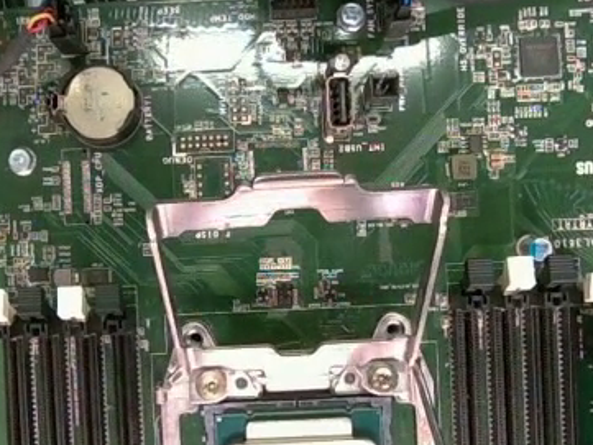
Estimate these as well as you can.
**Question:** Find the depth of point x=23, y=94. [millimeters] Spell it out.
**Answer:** One hundred eighty-three millimetres

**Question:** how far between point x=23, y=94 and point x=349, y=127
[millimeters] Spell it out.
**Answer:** Ninety-two millimetres

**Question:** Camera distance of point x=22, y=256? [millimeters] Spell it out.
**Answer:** One hundred seventy-nine millimetres

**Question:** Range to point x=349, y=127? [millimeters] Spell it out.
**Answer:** One hundred seventy-four millimetres

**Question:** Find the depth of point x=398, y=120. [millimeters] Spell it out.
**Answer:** One hundred eighty-seven millimetres

